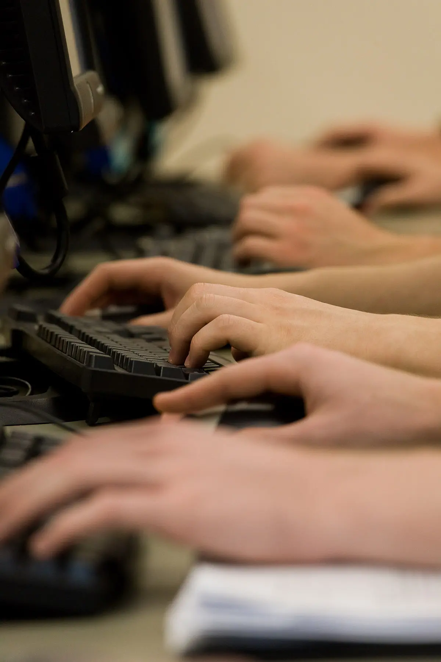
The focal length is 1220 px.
<question>how far away is the black keyboard at [101, 353] from the camera in this shot
I need it in inches. Roughly is fine. Write numbers in words.</question>
<answer>thirty-eight inches</answer>
<question>Distance of the black keyboard at [101, 353] relative to the computer mouse at [262, 412], in inches? Roughly is fine. Write numbers in words.</question>
<answer>six inches</answer>
<question>What's the camera depth reading for the computer mouse at [262, 412], in inches? Roughly is fine. Write numbers in words.</question>
<answer>thirty-four inches</answer>
